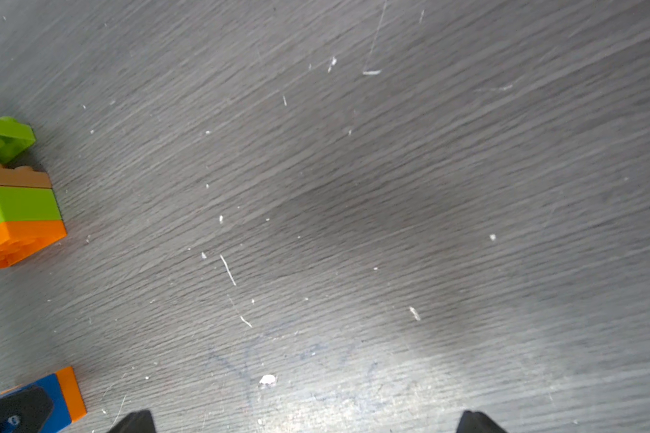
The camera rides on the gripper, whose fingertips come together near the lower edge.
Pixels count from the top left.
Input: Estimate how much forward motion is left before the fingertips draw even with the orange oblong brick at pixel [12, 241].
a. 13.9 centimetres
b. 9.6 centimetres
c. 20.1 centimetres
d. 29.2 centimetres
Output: b
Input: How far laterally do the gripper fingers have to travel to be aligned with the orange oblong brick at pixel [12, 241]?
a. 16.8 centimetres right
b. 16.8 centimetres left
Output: b
